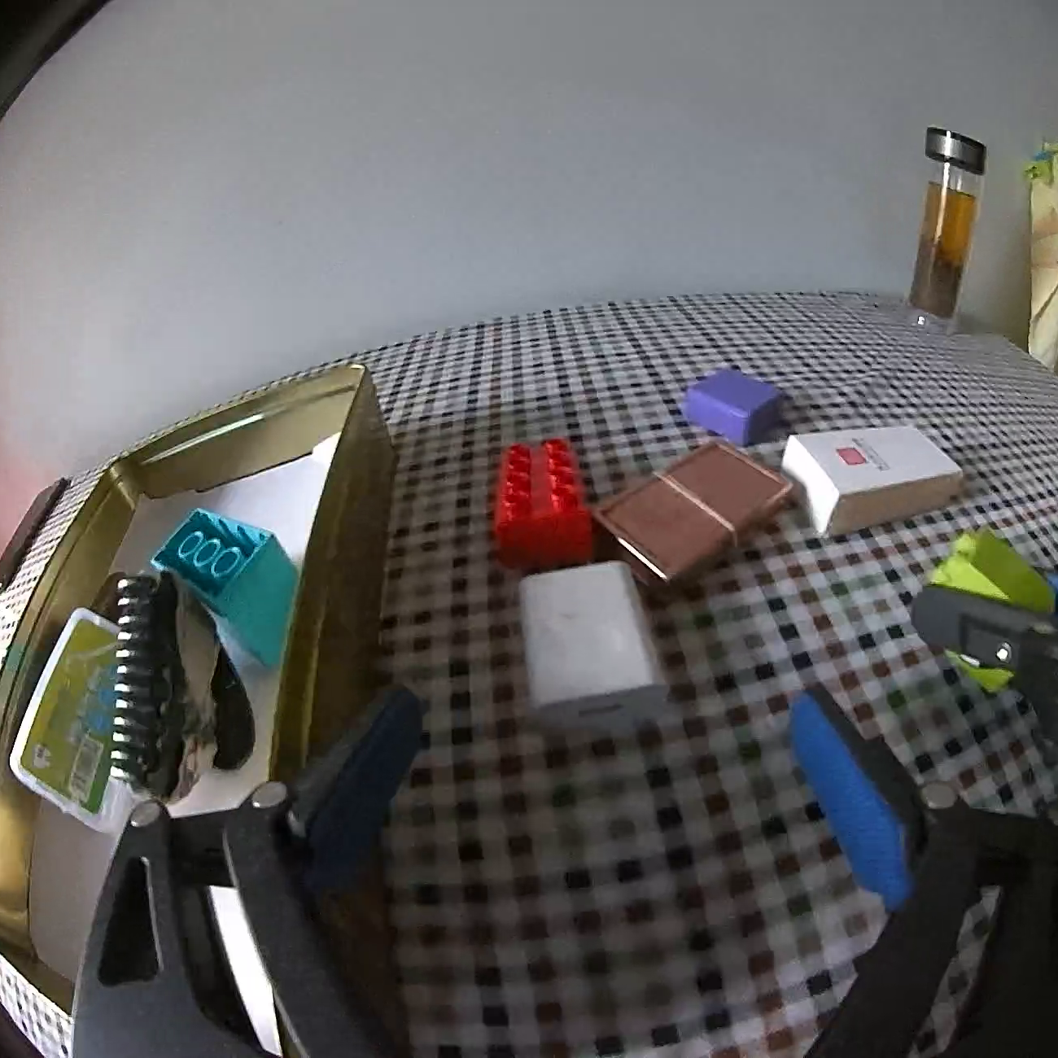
A hand reaching in from which edge of the photo is more likely to knock the gold tray at pixel [249, 435], left or right? -> Left.
On which side should I place a label so it stays clear of the gold tray at pixel [249, 435], right or left? -> Right.
